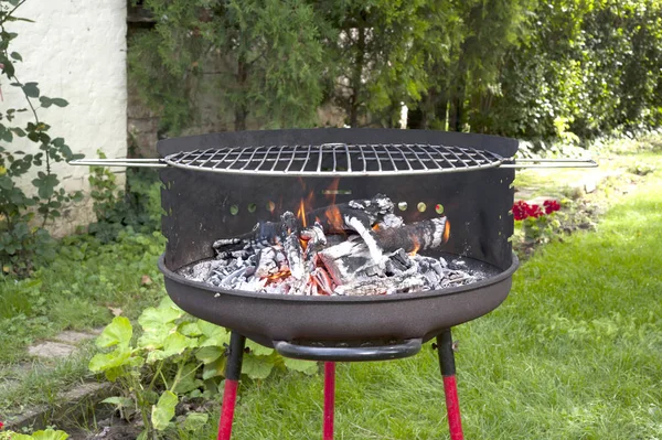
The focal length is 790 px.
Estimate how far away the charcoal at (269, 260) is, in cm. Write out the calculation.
Opposite edges: (254, 273), (286, 263)
True size ≈ 8.8 cm
Size in pixels = √((286 - 254)² + (273 - 263)²) = 34 px
Distance = focal length × true size / size in pixels = 790 × 8.8 / 34 = 204.5 cm
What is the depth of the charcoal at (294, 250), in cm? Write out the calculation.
Opposite edges: (286, 211), (297, 279)
True size ≈ 18.5 cm
Size in pixels = √((297 - 286)² + (279 - 211)²) = 69 px
Distance = focal length × true size / size in pixels = 790 × 18.5 / 69 = 211.8 cm
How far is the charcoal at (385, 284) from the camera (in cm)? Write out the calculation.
Opposite edges: (334, 290), (425, 286)
True size ≈ 22.2 cm
Size in pixels = √((425 - 334)² + (290 - 286)²) = 91 px
Distance = focal length × true size / size in pixels = 790 × 22.2 / 91 = 192.7 cm
